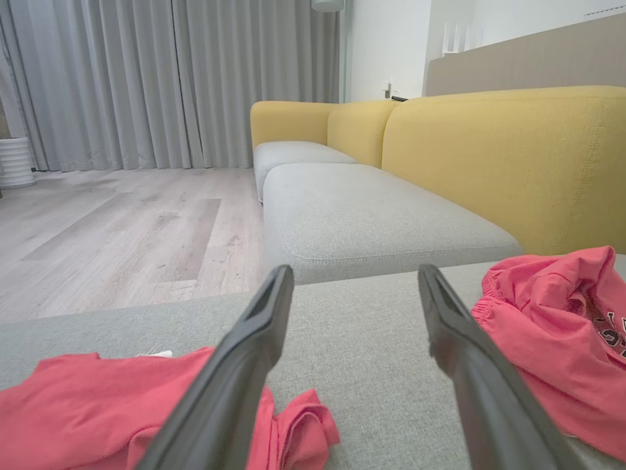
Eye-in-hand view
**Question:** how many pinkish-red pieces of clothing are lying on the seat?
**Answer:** there are two of them.

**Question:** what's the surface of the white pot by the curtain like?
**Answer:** it has horizontal ridges running around it.

**Question:** please estimate depth for the spot at (523,156)
Reply in plain English.
**Answer:** Its depth is about 76 cm.

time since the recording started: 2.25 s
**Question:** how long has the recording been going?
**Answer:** it's been going for 2.25 s.

**Question:** Tell me the distance from the viewpoint to point (105,286). Reply in plain English.
**Answer:** Roughly 120 cm from the viewpoint.

**Question:** Which is further into the scene, point (585,358) or point (285,149)? Reply in plain English.
**Answer:** The farther one is point (285,149).

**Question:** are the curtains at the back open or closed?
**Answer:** they're closed

